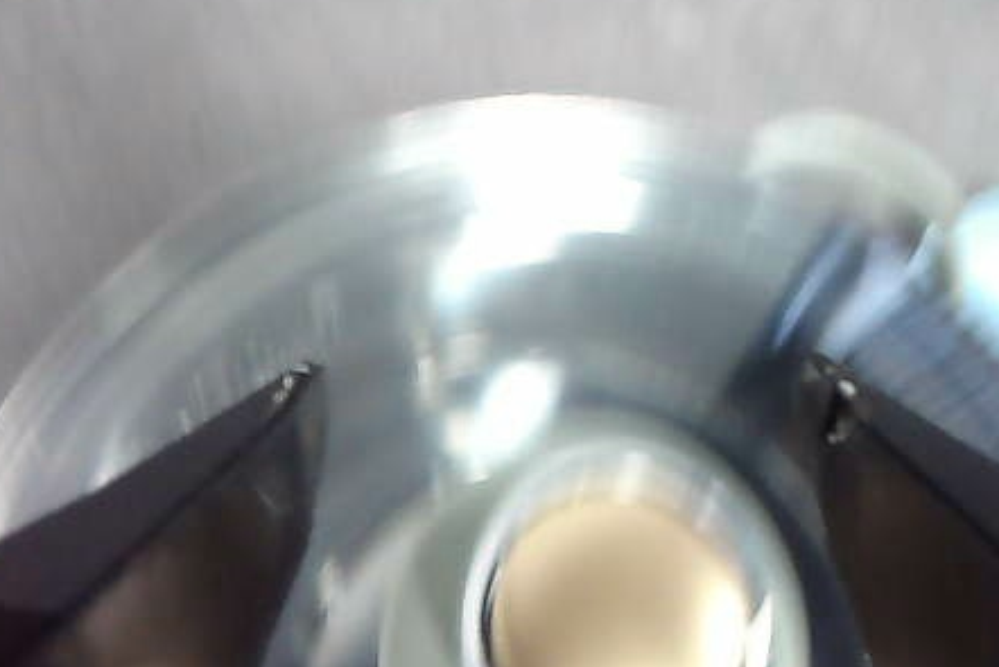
What's the left-right, up-down, front-back correction to get the jaws on the knob located at (622, 604)?
Answer: right: 0.9 cm, down: 4.3 cm and forward: 1.0 cm
